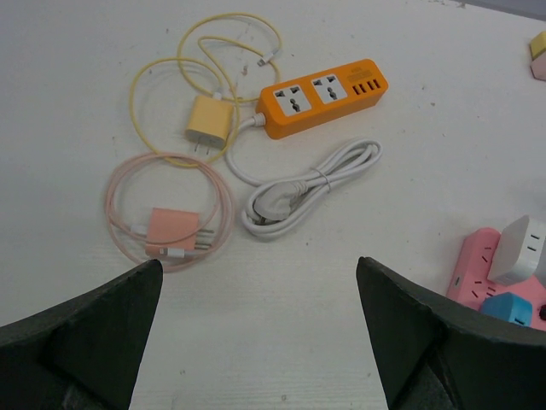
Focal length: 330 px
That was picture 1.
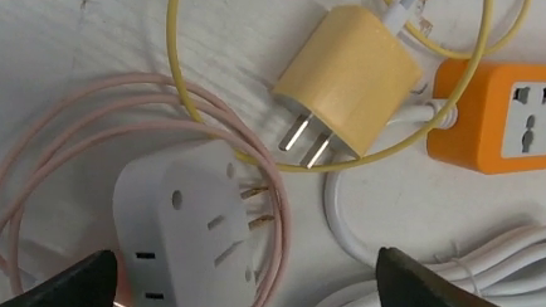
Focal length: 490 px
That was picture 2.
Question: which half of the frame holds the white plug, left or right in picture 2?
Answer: left

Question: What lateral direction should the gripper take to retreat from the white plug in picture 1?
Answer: left

